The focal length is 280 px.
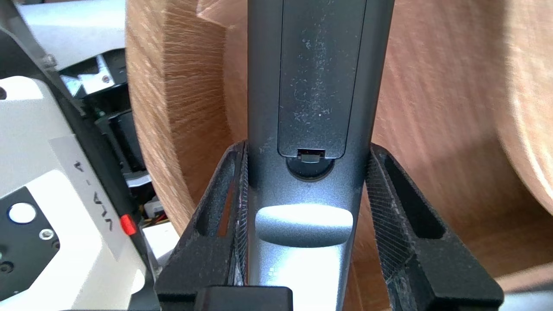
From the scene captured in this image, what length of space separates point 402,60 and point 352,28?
16.1cm

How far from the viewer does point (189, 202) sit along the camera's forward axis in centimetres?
16.4

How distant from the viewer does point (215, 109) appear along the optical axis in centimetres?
22.6

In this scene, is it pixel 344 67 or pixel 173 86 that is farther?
pixel 173 86

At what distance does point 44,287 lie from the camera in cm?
18.0

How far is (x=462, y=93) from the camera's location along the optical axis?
22.2 cm

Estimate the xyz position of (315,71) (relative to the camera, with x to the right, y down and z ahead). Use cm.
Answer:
(1.2, -2.7, 8.9)

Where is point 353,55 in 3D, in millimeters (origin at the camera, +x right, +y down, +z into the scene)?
(24, -32, 87)

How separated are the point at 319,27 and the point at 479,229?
0.253 m

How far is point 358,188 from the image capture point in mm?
105

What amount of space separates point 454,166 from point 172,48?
24.1cm

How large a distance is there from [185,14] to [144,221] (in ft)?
0.749

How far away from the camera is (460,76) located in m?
0.218

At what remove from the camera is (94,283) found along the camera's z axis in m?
0.191

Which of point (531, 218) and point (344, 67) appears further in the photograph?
point (531, 218)

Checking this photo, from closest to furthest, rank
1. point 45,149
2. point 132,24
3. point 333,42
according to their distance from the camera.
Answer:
point 333,42, point 132,24, point 45,149

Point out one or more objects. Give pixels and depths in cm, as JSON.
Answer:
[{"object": "grey remote control", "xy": [309, 86], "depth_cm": 9.1}]

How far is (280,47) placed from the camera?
0.087 metres
